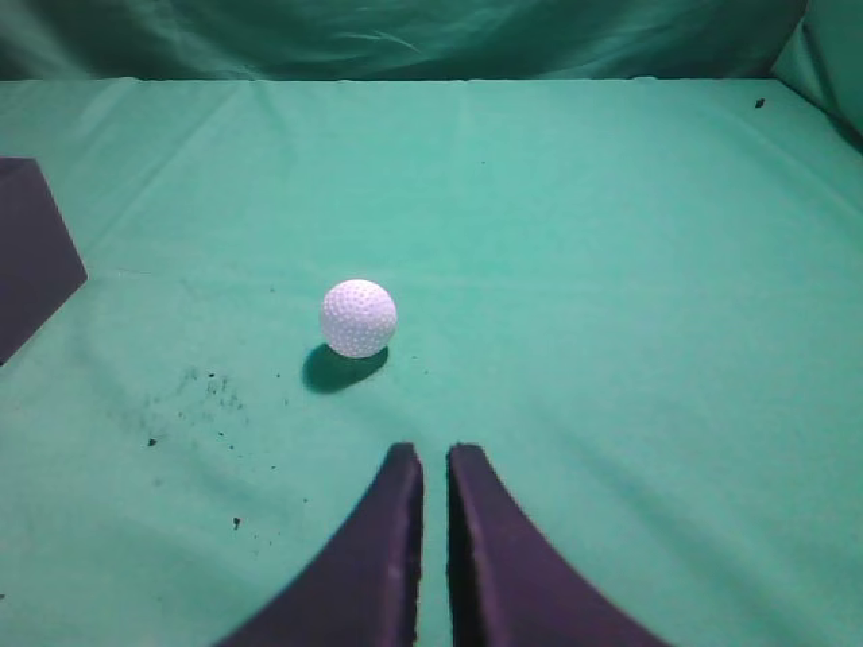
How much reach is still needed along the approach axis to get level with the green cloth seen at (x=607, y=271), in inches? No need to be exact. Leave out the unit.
10
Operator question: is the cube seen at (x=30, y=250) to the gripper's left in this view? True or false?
True
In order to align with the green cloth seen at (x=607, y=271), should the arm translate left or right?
right
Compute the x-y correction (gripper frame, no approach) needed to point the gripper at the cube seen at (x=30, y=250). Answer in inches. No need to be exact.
left by 8, down by 2
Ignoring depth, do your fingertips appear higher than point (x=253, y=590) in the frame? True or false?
True
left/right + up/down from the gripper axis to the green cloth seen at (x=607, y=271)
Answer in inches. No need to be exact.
right by 4, down by 3
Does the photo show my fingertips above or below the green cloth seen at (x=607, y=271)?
Below
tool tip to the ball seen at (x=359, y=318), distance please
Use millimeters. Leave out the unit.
198
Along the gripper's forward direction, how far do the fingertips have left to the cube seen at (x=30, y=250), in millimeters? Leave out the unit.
248
